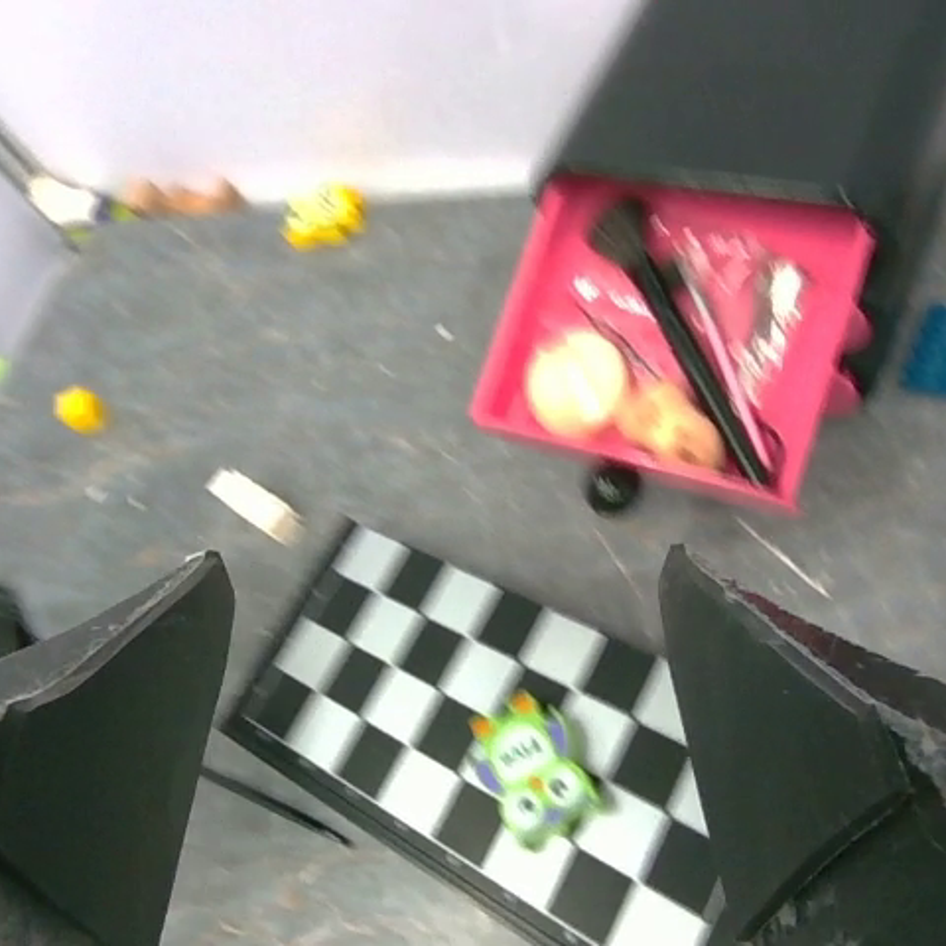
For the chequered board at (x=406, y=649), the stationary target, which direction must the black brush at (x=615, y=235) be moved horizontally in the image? Left.
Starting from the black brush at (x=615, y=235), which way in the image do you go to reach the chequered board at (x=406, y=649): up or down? Down.
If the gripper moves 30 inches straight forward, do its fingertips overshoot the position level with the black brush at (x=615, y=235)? Yes.
